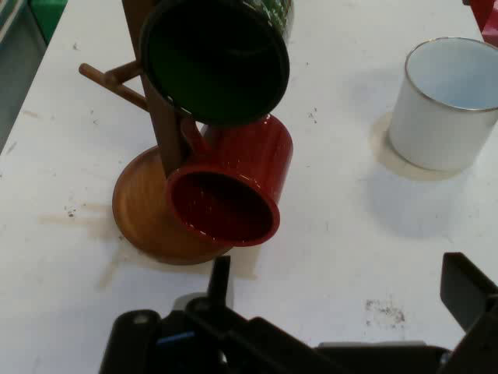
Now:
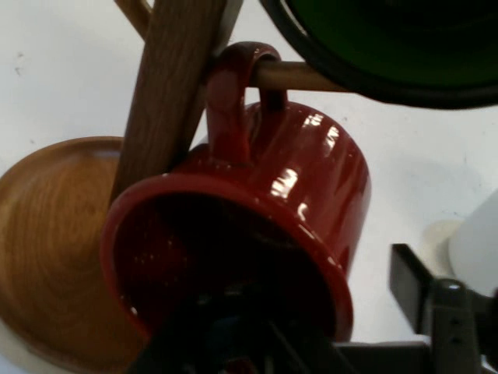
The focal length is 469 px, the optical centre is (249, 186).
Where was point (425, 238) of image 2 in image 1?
[373, 130]
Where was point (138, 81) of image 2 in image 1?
[154, 130]
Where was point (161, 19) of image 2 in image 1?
[152, 104]
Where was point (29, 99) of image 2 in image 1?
[108, 137]
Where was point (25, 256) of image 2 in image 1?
[140, 222]
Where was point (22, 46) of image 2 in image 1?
[90, 105]
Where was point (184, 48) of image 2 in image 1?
[165, 114]
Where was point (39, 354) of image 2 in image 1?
[163, 263]
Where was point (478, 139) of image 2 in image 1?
[419, 33]
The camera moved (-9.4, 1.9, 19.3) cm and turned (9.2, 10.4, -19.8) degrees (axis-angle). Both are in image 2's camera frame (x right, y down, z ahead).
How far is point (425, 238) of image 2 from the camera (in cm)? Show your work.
Same point in image 1: (373, 130)
Lens distortion: small
Corrected for the turn = (373, 130) rotated by (-9.2, -10.4, 19.8) degrees = (285, 234)
Parallax in x = 285 - 425 = -140 px
Pixels from centre = 285 - 249 = 36 px
Depth = (focal length * move right - pixels from centre * move ahead) / parallax = (469 * (-9.4) - 36 * 19.3) / (-140) = (-4408.6 - 694.8) / (-140) = -5103.4 / (-140) = 36.5 cm
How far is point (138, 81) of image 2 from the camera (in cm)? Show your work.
Same point in image 1: (154, 130)
Lens distortion: small
Corrected for the turn = (154, 130) rotated by (-9.2, -10.4, 19.8) degrees = (77, 158)
Parallax in y = 158 - 81 = 77 px
Pixels from centre = 158 - 186 = -28 px
Depth = (focal length * move down - pixels from centre * move ahead) / parallax = (469 * 1.9 - (-28) * 19.3) / 77 = (891.1 - (-540.4)) / 77 = 1431.5 / 77 = 18.6 cm
